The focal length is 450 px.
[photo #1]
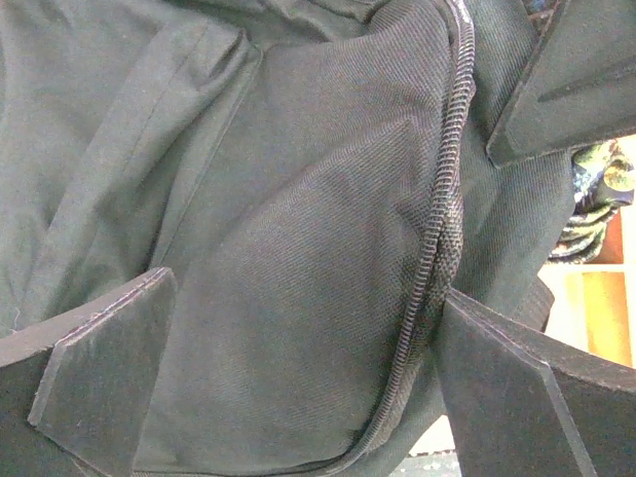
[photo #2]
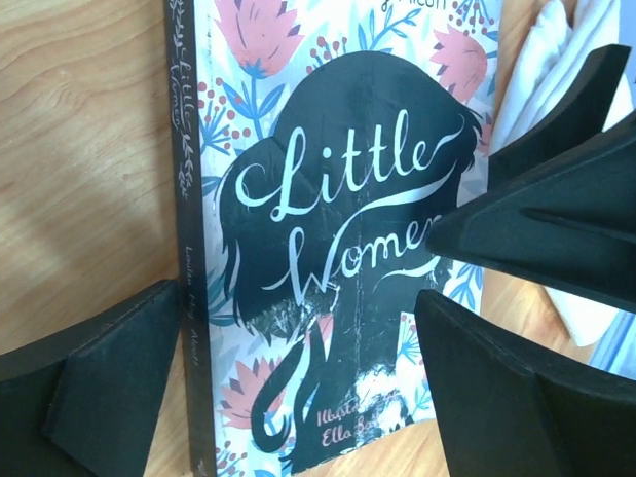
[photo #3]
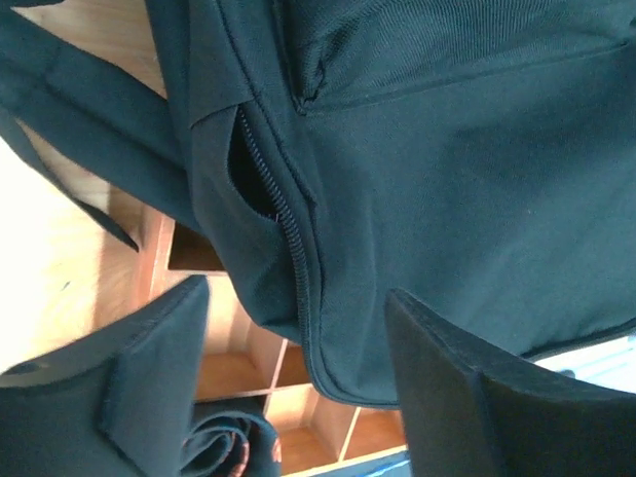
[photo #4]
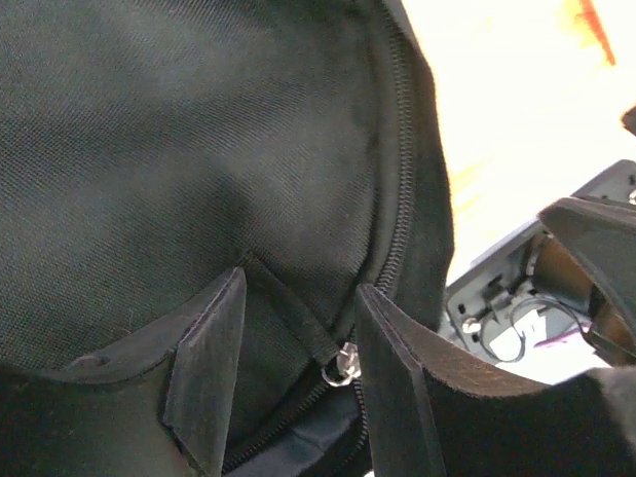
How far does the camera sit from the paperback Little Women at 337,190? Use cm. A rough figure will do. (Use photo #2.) About 15 cm.
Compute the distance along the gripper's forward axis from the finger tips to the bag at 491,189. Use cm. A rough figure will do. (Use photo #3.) About 8 cm.
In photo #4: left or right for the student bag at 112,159 Left.
